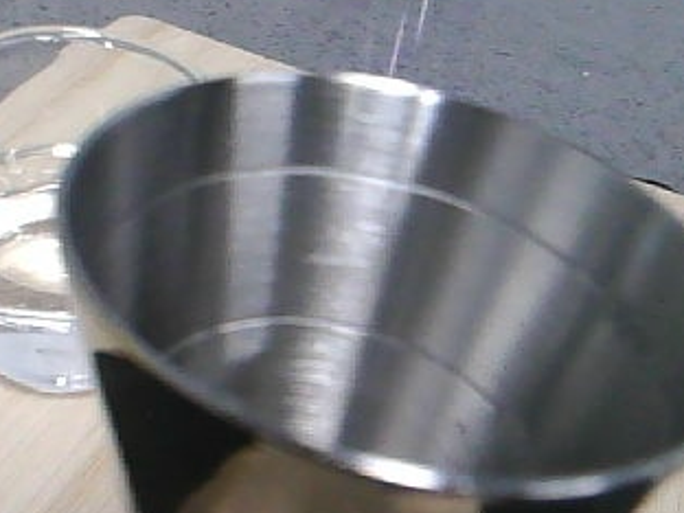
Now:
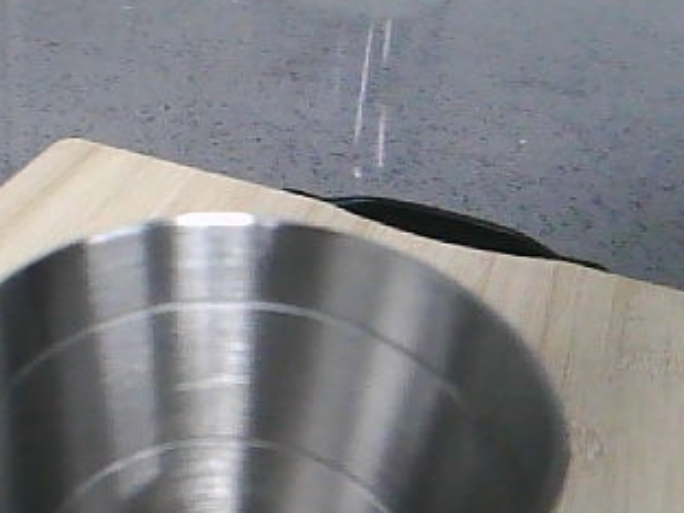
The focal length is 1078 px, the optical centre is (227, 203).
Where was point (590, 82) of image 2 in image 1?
[654, 27]
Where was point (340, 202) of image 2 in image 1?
hidden
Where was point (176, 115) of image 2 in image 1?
[237, 12]
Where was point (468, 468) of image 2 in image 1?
on the gripper
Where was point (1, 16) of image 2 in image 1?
out of view
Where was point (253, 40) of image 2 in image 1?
out of view
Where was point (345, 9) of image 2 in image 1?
out of view
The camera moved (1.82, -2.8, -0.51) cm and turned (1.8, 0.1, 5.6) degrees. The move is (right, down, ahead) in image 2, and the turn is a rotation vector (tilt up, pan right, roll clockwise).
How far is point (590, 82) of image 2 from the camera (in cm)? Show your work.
Same point in image 1: (654, 27)
Lens distortion: small
Without the rotation = (654, 27) rotated by (-1.8, -0.1, -5.6) degrees = (632, 21)
Disparity in y = 21 - 82 = -61 px
Pixels from centre = 21 - 203 = -182 px
Depth = (focal length * move down - pixels from centre * move ahead) / disparity = (1078 * (-2.8) - (-182) * (-0.51)) / (-61) = (-3018.4 - 92.82) / (-61) = -3111.22 / (-61) = 51.0 cm
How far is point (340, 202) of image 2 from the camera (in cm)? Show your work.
Same point in image 1: hidden, so can't triangulate
Estimated depth: about 38.5 cm
